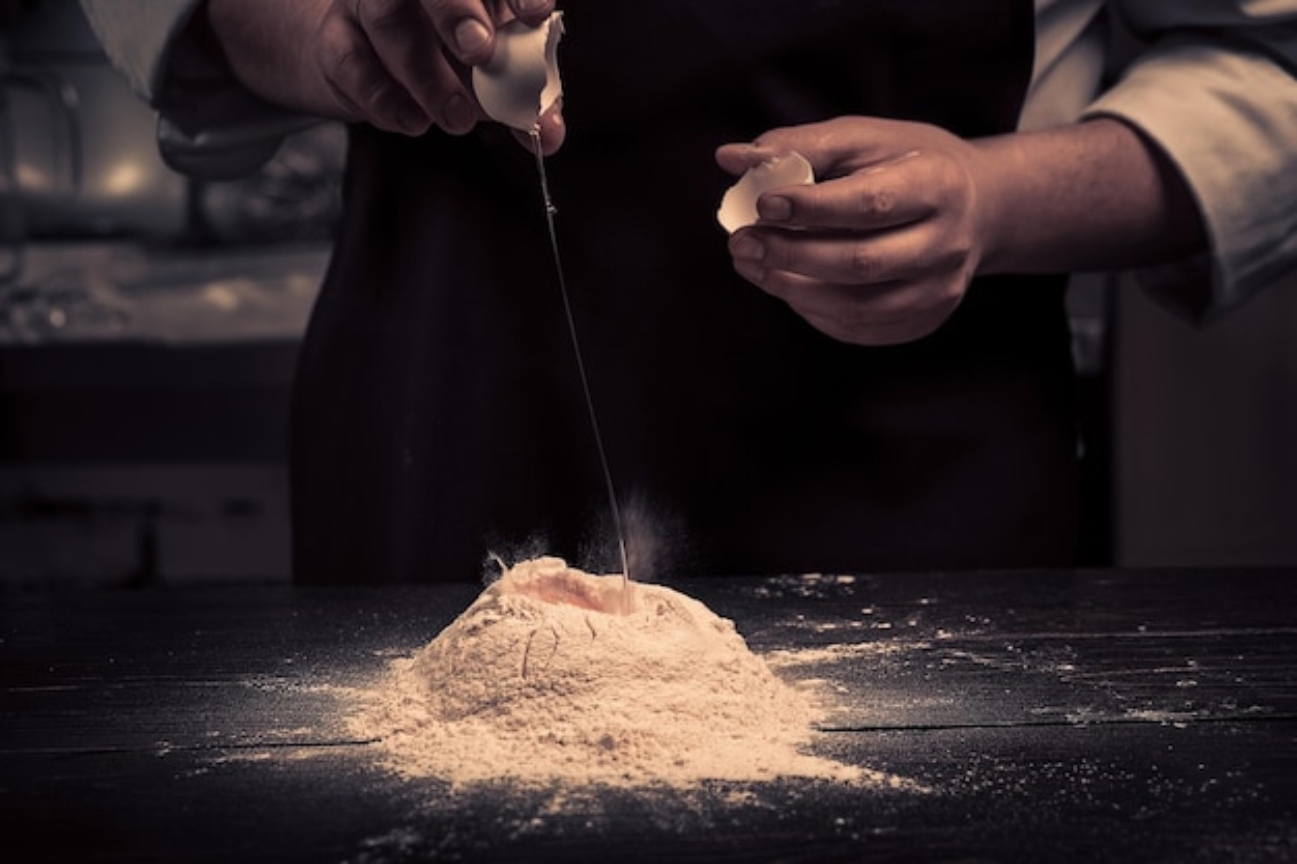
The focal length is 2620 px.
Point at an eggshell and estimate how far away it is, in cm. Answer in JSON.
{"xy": [521, 73], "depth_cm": 95.4}
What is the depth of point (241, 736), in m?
0.89
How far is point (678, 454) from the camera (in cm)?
120.3
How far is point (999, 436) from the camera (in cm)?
121.6
